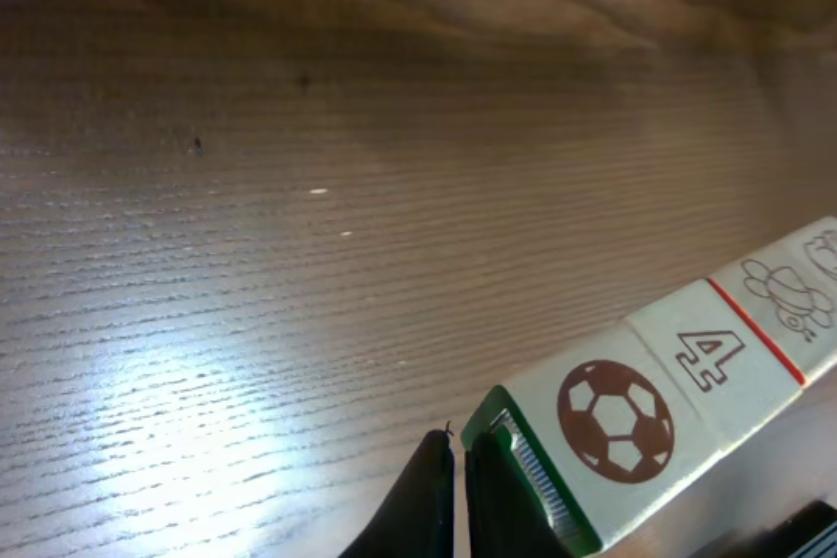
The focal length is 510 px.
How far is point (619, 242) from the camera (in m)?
0.252
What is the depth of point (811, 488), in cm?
46.7
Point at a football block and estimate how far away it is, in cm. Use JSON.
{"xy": [636, 407], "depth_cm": 9.4}
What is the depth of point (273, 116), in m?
0.159
